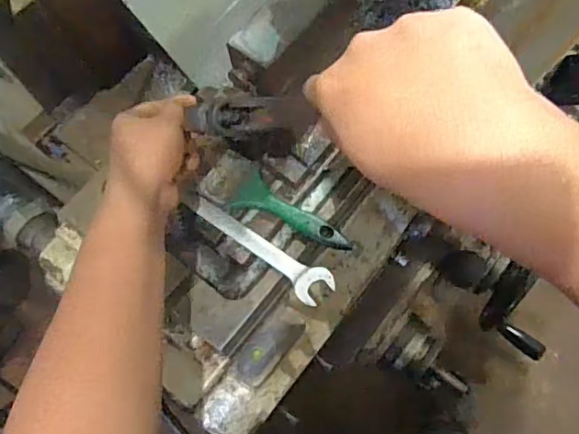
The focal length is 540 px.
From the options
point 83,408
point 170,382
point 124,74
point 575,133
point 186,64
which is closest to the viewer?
point 575,133

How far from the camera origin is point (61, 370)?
0.375 metres

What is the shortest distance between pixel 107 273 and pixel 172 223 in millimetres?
199

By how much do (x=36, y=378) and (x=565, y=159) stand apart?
35.2 centimetres

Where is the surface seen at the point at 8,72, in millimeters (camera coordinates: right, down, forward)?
(-416, -215, 799)

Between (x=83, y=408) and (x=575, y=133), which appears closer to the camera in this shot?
(x=575, y=133)

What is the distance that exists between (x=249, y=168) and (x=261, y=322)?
0.588ft

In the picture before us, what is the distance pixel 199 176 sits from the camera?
1.967ft

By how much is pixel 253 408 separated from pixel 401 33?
0.476 metres

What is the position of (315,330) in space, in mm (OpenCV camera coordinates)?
(31, 134, 636)

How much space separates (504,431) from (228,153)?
122.8 centimetres

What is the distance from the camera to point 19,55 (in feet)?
2.480

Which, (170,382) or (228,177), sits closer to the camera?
(228,177)

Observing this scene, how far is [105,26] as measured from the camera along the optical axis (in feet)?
2.642

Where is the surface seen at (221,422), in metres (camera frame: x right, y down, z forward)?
(-0.076, 0.232, 0.607)

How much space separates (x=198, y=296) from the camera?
1.886ft

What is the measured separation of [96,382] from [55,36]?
1.825 feet

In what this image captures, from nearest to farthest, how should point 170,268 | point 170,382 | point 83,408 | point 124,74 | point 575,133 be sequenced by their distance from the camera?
1. point 575,133
2. point 83,408
3. point 170,268
4. point 124,74
5. point 170,382

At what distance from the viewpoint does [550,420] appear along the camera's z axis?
1.366 metres

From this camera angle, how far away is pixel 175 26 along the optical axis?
65.0cm

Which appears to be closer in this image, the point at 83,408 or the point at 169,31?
the point at 83,408

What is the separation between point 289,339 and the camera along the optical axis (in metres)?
0.630

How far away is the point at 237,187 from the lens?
0.598 meters
